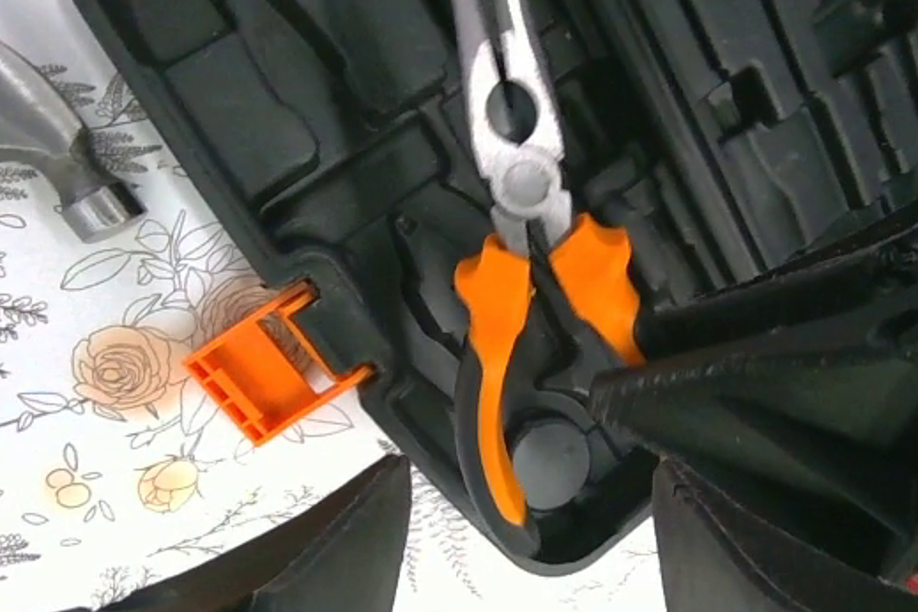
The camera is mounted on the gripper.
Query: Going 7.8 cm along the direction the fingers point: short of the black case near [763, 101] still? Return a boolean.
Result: true
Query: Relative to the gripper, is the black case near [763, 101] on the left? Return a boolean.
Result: false
